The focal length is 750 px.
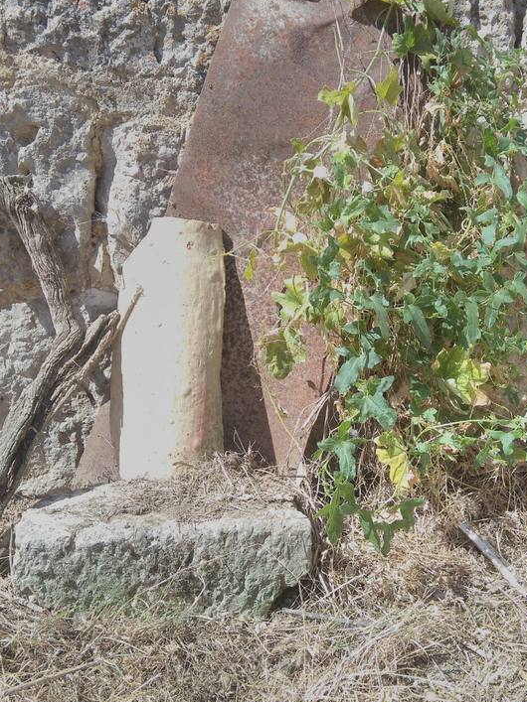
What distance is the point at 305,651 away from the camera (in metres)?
1.51

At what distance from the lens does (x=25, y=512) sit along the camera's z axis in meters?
1.68

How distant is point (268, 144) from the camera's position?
6.22 ft

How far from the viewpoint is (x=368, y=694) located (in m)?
1.39

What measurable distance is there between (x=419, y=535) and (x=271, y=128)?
1.07 m

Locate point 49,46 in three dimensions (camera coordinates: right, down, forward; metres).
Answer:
(-0.57, -0.81, 1.97)

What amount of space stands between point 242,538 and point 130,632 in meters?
0.29

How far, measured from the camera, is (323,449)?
1.60m

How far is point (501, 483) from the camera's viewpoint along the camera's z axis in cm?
184

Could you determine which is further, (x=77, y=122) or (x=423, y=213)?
(x=77, y=122)

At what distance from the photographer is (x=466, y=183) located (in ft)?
5.90

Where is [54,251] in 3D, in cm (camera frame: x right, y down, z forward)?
(-55, -26, 197)

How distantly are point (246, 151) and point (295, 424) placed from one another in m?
0.71

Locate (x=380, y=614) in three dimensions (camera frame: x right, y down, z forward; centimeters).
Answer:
(25, 56, 160)

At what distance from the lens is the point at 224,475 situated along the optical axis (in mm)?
1806

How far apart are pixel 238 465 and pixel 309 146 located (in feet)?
2.67

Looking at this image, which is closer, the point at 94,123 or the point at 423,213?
the point at 423,213

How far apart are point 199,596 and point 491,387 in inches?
32.1

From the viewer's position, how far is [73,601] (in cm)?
160

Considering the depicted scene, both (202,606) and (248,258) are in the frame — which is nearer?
(202,606)

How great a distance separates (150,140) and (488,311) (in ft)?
3.33
